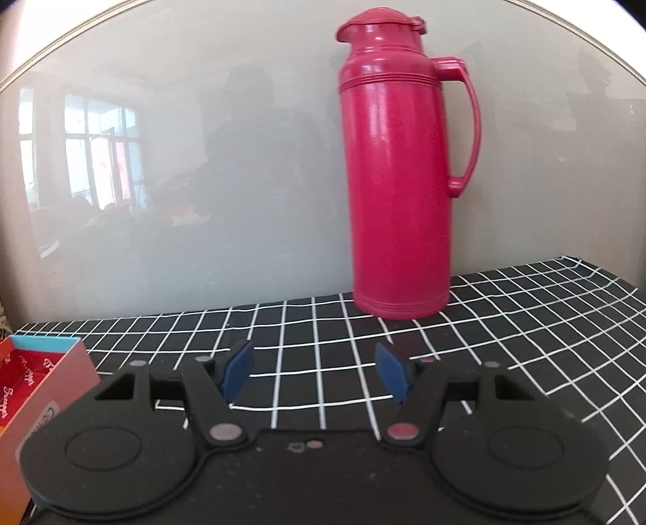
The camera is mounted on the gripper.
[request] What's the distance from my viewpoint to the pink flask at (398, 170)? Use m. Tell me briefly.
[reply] The z-distance from the camera to the pink flask at (398, 170) is 0.297 m.
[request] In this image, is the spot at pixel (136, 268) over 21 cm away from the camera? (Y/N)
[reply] Y.
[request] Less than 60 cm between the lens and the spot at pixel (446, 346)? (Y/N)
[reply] Y.
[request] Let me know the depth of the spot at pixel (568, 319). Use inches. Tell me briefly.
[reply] Along the camera's viewing axis, the spot at pixel (568, 319) is 10.7 in out.
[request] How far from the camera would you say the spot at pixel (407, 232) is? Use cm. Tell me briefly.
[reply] The spot at pixel (407, 232) lies at roughly 31.8 cm from the camera.
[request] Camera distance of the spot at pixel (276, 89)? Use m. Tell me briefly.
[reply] The spot at pixel (276, 89) lies at roughly 0.355 m from the camera.
